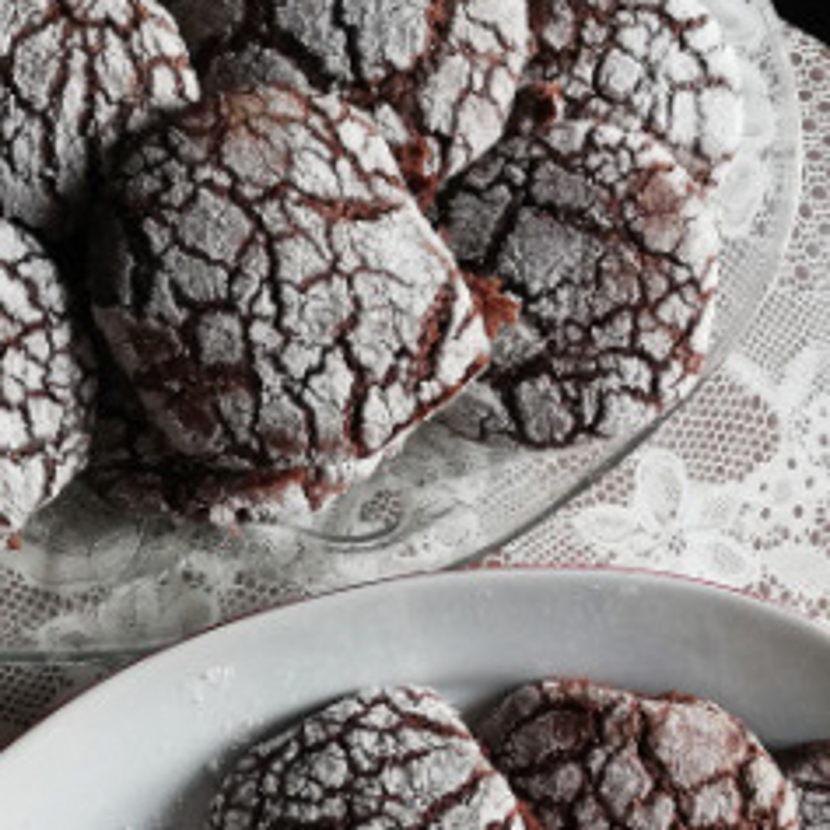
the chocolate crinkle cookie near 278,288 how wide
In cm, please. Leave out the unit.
6.8

